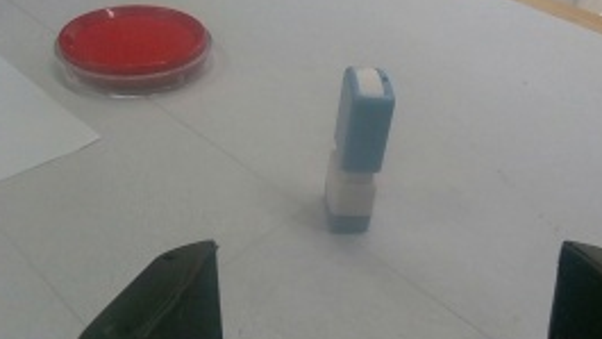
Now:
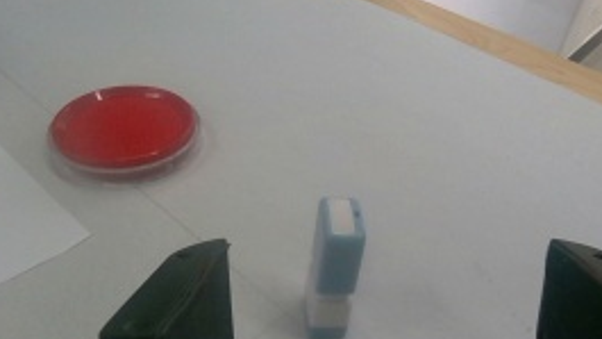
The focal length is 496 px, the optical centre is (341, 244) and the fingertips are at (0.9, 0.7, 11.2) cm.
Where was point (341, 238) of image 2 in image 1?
[369, 100]
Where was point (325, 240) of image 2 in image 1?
[352, 102]
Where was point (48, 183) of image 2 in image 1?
[55, 90]
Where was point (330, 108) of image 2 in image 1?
[344, 35]
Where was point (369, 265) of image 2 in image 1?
[392, 164]
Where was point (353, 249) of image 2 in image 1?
[381, 113]
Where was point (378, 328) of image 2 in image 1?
[402, 224]
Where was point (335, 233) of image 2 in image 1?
[362, 93]
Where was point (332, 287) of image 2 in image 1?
[358, 163]
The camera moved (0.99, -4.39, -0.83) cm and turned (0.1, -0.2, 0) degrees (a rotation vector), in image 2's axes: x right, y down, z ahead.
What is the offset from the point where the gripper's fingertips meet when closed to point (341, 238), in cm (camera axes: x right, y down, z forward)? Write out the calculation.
Same point in image 1: (369, 100)
Lens distortion: small
Corrected for the turn = (369, 100) rotated by (-0.1, 0.2, 0) degrees = (371, 101)
Parallax in y = 101 - 238 = -137 px
Pixels from centre = 101 - 244 = -143 px
Depth = (focal length * move down - pixels from centre * move ahead) / parallax = (496 * (-4.39) - (-143) * (-0.83)) / (-137) = (-2177.44 - 118.69) / (-137) = -2296.13 / (-137) = 16.8 cm
Right of the camera = (x - centre x) * depth / focal length = (341 - 341) * 16.8 / 496 = 0.0 cm
Down from the camera = (y - centre y) * depth / focal length = (238 - 244) * 16.8 / 496 = -0.2 cm
From the fingertips = (right, down, depth) - fingertips = (0.0, -0.2, 16.8) - (0.9, 0.7, 11.2) = (-0.9, -0.9, 5.6) cm
Would the fingertips close on that exact spot? no
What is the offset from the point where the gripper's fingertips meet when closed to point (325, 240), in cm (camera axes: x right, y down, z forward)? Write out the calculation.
Same point in image 1: (352, 102)
Lens distortion: small
Corrected for the turn = (352, 102) rotated by (-0.1, 0.2, 0) degrees = (354, 103)
Parallax in y = 103 - 240 = -137 px
Pixels from centre = 103 - 244 = -141 px
Depth = (focal length * move down - pixels from centre * move ahead) / parallax = (496 * (-4.39) - (-141) * (-0.83)) / (-137) = (-2177.44 - 117.03) / (-137) = -2294.47 / (-137) = 16.7 cm
Right of the camera = (x - centre x) * depth / focal length = (325 - 341) * 16.7 / 496 = -0.5 cm
Down from the camera = (y - centre y) * depth / focal length = (240 - 244) * 16.7 / 496 = -0.1 cm
From the fingertips = (right, down, depth) - fingertips = (-0.5, -0.1, 16.7) - (0.9, 0.7, 11.2) = (-1.4, -0.8, 5.5) cm
Would the fingertips close on that exact spot? no
